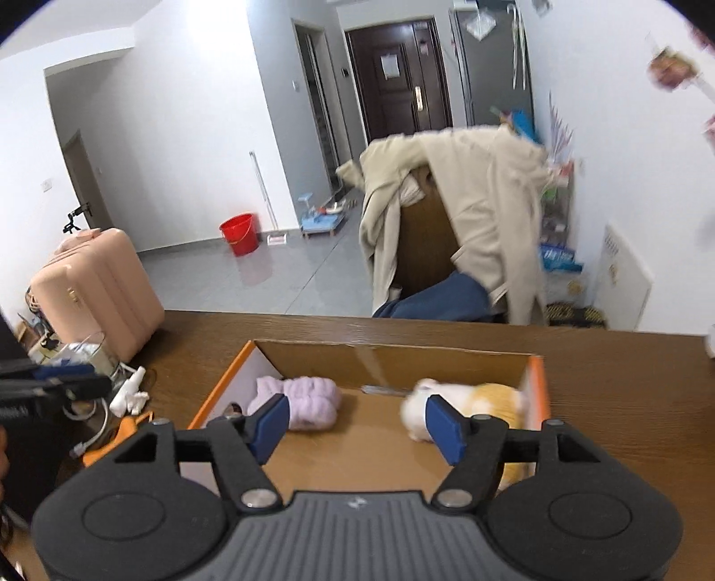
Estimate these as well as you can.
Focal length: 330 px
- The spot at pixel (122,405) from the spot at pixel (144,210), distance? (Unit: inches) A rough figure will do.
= 143
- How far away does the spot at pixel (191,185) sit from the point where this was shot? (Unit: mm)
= 2683
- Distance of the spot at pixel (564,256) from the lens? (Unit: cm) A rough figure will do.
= 138
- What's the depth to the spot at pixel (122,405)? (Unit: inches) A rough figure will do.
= 16
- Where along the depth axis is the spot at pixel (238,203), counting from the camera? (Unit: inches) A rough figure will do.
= 107
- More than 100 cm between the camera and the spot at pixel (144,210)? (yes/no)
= Yes
